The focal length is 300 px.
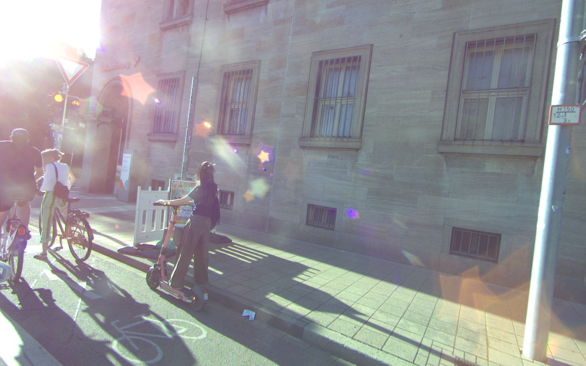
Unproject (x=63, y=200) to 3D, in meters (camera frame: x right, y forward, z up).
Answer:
(-3.65, 4.77, -0.14)

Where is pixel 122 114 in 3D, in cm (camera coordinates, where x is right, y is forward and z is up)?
(-834, 1465, 358)

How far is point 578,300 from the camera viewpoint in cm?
501

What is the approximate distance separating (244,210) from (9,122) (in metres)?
39.4

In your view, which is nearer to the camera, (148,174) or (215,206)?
(215,206)

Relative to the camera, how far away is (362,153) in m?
7.10

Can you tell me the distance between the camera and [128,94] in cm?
1229

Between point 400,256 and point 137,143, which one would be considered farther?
point 137,143

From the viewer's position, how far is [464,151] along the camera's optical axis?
19.5ft

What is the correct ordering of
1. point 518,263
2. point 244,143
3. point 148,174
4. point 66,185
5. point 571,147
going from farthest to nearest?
point 148,174 > point 244,143 > point 518,263 > point 66,185 > point 571,147

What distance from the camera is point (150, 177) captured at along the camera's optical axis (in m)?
11.2

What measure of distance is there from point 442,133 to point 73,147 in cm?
4341

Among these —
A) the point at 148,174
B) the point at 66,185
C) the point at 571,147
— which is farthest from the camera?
the point at 148,174

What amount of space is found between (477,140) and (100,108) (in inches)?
581

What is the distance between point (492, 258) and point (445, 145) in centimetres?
228

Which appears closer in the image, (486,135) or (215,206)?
(215,206)

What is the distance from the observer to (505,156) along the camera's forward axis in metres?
5.62

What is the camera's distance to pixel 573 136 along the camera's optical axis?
306 cm

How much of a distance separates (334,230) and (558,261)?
4.71 meters

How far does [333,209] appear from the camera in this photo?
7.71 meters

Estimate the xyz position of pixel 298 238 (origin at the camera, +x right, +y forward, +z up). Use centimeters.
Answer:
(9, 785, -120)

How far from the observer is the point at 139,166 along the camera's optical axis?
11692 millimetres

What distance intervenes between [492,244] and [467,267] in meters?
0.63
